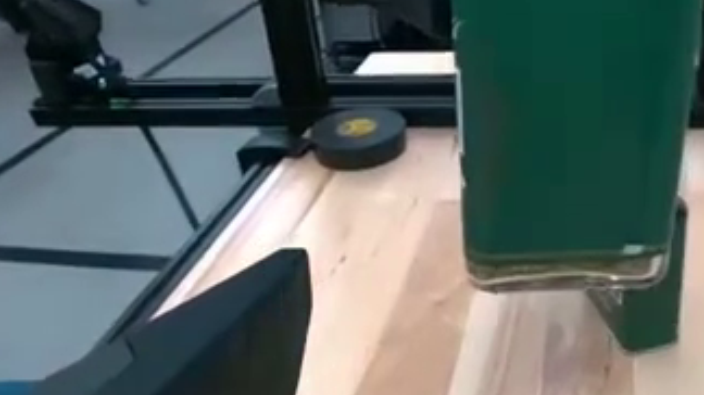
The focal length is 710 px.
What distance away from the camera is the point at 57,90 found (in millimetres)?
707

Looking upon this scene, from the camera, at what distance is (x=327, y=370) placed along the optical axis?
1.224 feet

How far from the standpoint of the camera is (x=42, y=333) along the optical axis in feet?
6.270

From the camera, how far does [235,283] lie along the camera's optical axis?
0.097 metres

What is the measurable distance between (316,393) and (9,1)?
479 mm

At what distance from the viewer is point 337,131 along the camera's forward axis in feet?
1.908

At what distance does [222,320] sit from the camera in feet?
0.275

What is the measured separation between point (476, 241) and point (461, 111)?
1.05 inches

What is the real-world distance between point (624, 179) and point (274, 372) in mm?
71

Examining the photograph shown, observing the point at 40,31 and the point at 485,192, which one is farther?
the point at 40,31

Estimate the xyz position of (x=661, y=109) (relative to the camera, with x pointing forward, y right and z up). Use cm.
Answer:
(11.6, 5.4, 1.5)

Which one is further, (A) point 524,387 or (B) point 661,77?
(A) point 524,387

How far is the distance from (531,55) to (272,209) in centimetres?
42.0

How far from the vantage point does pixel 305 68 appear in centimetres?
61.5

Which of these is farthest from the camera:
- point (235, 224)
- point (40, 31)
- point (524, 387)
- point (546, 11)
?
point (40, 31)

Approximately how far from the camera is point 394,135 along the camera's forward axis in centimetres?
56.1

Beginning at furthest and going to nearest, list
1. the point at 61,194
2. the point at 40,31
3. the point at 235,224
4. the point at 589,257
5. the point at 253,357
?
the point at 61,194 > the point at 40,31 > the point at 235,224 > the point at 589,257 > the point at 253,357

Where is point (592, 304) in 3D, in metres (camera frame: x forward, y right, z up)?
(0.377, 0.133, -0.060)

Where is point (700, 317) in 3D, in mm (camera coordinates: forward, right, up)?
(353, 185, -65)

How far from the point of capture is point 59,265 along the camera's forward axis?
2.175 meters

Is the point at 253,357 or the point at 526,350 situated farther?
the point at 526,350

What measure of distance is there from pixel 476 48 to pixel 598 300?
28.4 centimetres

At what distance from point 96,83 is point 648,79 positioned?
0.671m
